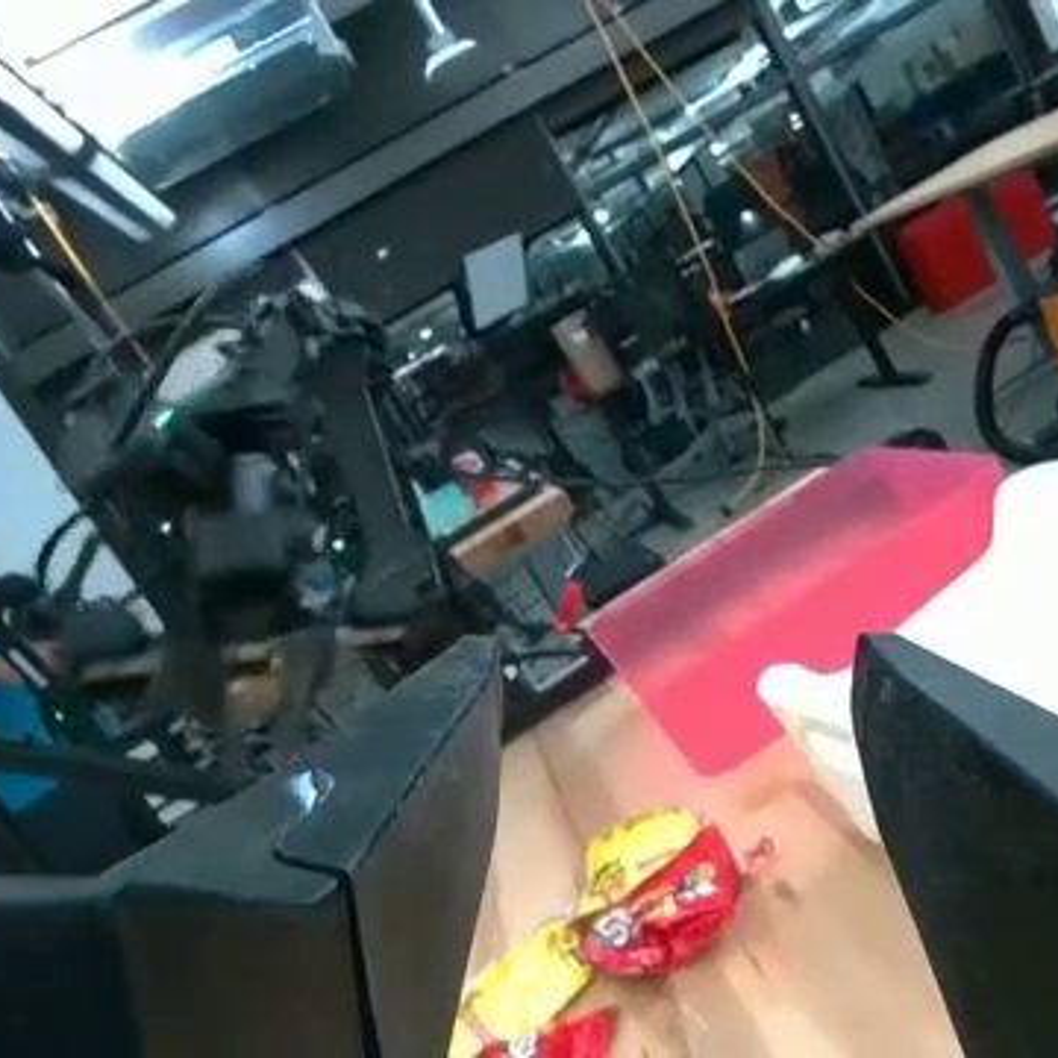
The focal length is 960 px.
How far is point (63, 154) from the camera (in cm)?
309.4
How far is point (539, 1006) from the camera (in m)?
0.422
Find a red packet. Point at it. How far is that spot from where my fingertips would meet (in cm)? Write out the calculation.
Where the fingertips would meet: pixel (704, 688), depth ≈ 10.9 cm
Red packet: pixel (659, 927), depth ≈ 40.7 cm
Forward = object depth − fingertip depth = 40.7 − 10.9 = 29.8 cm
Right of the fingertips ≈ 1.0 cm
Down from the fingertips ≈ 15.3 cm
Straight-line distance = √(forward² + right² + down²) = √(29.8² + 1.0² + 15.3²) = 33.5 cm
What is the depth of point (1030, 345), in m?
3.627
